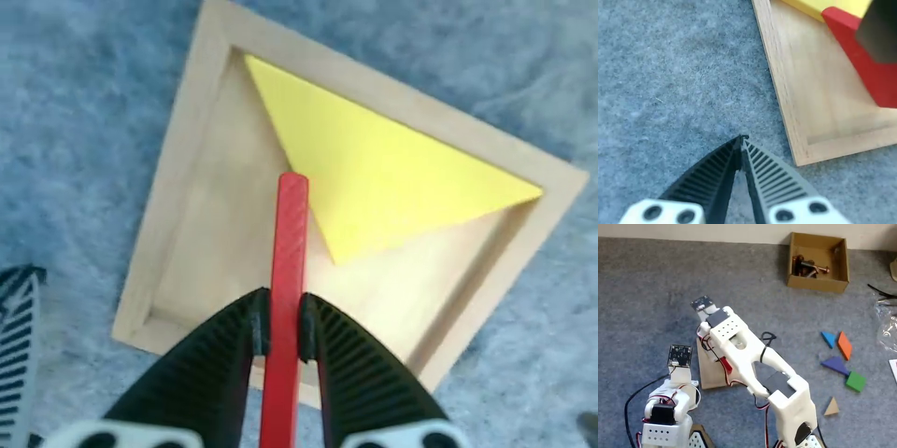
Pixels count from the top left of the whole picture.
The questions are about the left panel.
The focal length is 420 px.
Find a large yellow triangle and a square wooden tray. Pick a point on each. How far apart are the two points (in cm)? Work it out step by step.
Large yellow triangle: at (374, 177), depth ≈ 12.4 cm
Square wooden tray: at (168, 205), depth ≈ 13.2 cm
Difference across the image ≈ 6.4 cm
Depth difference = 13.2 − 12.4 = 0.8 cm
Straight-line distance = √(difference across the image² + depth difference²) = √(6.4² + 0.8²) = 6.4 cm
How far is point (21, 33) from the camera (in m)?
0.120
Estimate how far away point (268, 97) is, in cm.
11.6
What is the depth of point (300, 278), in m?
0.119
